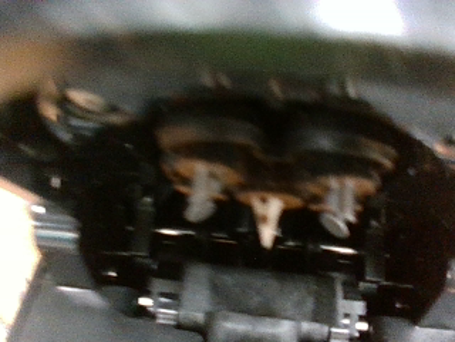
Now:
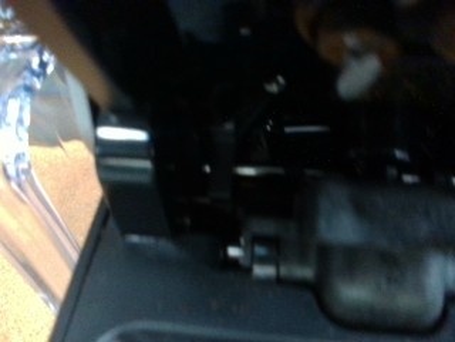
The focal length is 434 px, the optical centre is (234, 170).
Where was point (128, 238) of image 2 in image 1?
[61, 289]
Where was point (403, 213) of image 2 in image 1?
[242, 289]
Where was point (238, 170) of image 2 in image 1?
[157, 230]
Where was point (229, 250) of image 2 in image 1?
[142, 298]
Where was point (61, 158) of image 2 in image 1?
hidden
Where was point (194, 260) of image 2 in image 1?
[112, 307]
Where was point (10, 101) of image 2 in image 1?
out of view
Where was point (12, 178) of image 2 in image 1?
out of view
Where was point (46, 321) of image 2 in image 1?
out of view
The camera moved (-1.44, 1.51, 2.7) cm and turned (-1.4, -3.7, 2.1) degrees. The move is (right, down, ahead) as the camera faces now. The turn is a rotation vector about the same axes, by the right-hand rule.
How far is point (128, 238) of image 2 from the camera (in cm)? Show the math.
Match in image 1: (61, 289)
Lens distortion: small
With the camera's turn undone = (61, 289) rotated by (1.4, 3.7, -2.1) degrees = (98, 281)
Parallax in y = 281 - 238 = 43 px
Pixels from centre = 281 - 170 = 111 px
Depth = (focal length · move down - pixels from centre · move ahead) / parallax = (434 · 1.51 - 111 · 2.7) / 43 = (655.34 - 299.7) / 43 = 355.64 / 43 = 8.3 cm
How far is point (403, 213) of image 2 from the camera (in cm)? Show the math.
Match in image 1: (242, 289)
Lens distortion: small
With the camera's turn undone = (242, 289) rotated by (1.4, 3.7, -2.1) degrees = (274, 277)
Parallax in x = 274 - 403 = -129 px
Pixels from centre = 274 - 234 = 40 px
Depth = (focal length · move right - pixels from centre · move ahead) / parallax = (434 · (-1.44) - 40 · 2.7) / (-129) = (-624.96 - 108) / (-129) = -732.96 / (-129) = 5.7 cm
